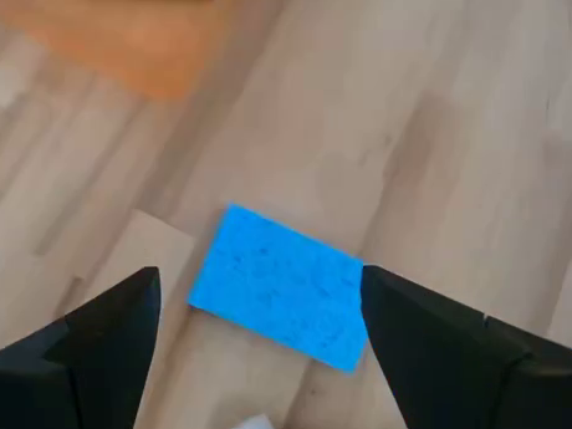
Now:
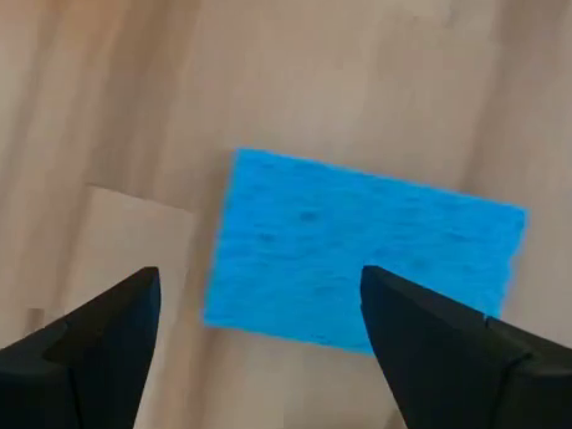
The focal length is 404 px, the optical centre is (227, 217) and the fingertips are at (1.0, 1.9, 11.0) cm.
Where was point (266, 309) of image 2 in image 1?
[230, 302]
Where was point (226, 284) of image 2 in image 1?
[209, 282]
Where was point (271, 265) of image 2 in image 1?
[238, 276]
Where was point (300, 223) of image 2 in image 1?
[260, 255]
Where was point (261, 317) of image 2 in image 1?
[226, 306]
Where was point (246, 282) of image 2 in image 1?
[221, 284]
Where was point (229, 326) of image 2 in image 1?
[206, 309]
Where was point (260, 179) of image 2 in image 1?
[241, 224]
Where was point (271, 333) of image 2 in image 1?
[231, 320]
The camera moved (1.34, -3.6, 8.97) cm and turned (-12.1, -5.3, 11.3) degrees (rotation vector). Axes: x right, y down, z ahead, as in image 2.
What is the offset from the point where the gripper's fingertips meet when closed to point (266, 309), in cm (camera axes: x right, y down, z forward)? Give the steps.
Same point in image 1: (230, 302)
Lens distortion: small
Without the rotation = (230, 302) rotated by (12.1, 5.3, -11.3) degrees = (275, 210)
Parallax in y = 210 - 309 = -99 px
Pixels from centre = 210 - 217 = -7 px
Depth = (focal length * move down - pixels from centre * move ahead) / parallax = (404 * (-3.6) - (-7) * 8.97) / (-99) = (-1454.4 - (-62.79)) / (-99) = -1391.61 / (-99) = 14.1 cm
Right of the camera = (x - centre x) * depth / focal length = (266 - 227) * 14.1 / 404 = 1.4 cm
Down from the camera = (y - centre y) * depth / focal length = (309 - 217) * 14.1 / 404 = 3.2 cm
Offset = (right, down, depth) - fingertips = (1.4, 3.2, 14.1) - (1.0, 1.9, 11.0) = (0.4, 1.3, 3.1) cm
Would closing now pinch that exact spot? no
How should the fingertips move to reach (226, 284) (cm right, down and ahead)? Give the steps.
Same point in image 1: (209, 282)
Lens distortion: small
Without the rotation = (209, 282) rotated by (12.1, 5.3, -11.3) degrees = (251, 195)
Parallax in y = 195 - 284 = -89 px
Pixels from centre = 195 - 217 = -22 px
Depth = (focal length * move down - pixels from centre * move ahead) / parallax = (404 * (-3.6) - (-22) * 8.97) / (-89) = (-1454.4 - (-197.34)) / (-89) = -1257.06 / (-89) = 14.1 cm
Right of the camera = (x - centre x) * depth / focal length = (226 - 227) * 14.1 / 404 = 0.0 cm
Down from the camera = (y - centre y) * depth / focal length = (284 - 217) * 14.1 / 404 = 2.3 cm
Offset = (right, down, depth) - fingertips = (0.0, 2.3, 14.1) - (1.0, 1.9, 11.0) = (-1.0, 0.4, 3.1) cm
Would closing now pinch that exact spot? no
